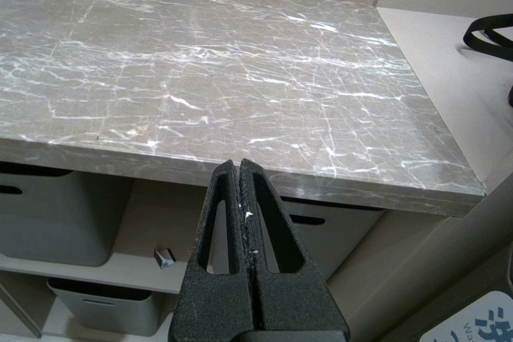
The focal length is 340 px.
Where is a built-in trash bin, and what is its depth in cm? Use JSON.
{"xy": [110, 308], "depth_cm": 83.5}
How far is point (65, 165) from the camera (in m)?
0.361
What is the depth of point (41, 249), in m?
0.658
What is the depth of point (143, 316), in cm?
85.7
